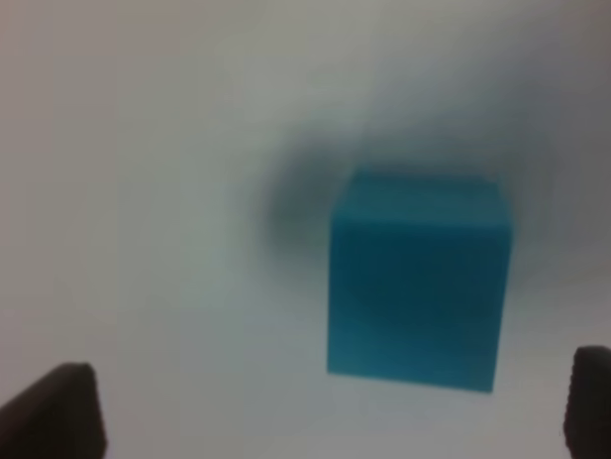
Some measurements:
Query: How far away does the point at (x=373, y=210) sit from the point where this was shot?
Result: Roughly 0.140 m.
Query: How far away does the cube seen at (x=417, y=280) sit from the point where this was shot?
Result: Roughly 0.134 m.
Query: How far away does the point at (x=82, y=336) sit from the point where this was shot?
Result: Roughly 0.204 m.
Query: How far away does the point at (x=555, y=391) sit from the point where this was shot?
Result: Roughly 0.169 m.
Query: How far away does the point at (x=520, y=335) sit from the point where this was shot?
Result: Roughly 0.168 m.
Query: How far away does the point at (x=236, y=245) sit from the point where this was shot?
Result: Roughly 0.182 m.
